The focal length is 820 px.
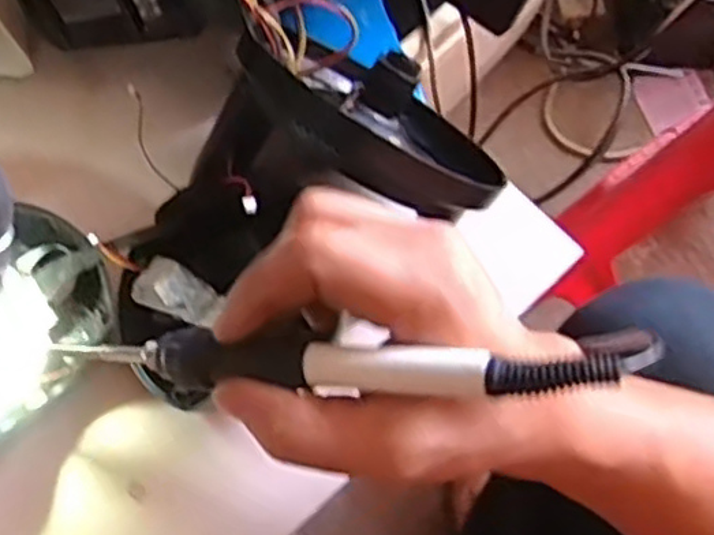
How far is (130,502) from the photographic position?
0.36m

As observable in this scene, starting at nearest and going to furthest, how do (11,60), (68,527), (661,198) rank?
(68,527)
(11,60)
(661,198)

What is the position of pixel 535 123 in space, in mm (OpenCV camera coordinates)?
(200, -164, 982)

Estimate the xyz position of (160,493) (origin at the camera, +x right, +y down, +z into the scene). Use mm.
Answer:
(-90, 104, 367)

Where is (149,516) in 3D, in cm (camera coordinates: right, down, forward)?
(-9.4, 11.4, 36.3)

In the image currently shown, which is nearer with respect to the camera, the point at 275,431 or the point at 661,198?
the point at 275,431

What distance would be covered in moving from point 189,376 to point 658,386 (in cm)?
18.8

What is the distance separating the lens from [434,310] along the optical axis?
0.25 m

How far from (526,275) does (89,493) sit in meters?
0.25

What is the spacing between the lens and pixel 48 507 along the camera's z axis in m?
0.36

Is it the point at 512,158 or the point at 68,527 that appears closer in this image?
the point at 68,527

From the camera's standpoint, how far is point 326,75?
417mm

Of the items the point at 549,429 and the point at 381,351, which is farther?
the point at 549,429

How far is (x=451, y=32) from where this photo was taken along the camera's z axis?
657 mm

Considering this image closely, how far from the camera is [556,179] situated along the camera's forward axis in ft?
3.20

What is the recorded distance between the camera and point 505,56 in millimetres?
1011

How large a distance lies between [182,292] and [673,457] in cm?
20.5

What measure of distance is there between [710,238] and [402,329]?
0.82 metres

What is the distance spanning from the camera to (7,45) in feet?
1.25

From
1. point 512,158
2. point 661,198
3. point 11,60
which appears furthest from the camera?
point 512,158

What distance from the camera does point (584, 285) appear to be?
2.624ft

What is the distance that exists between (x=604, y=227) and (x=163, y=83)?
0.45m

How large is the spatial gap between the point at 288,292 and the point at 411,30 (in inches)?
18.33
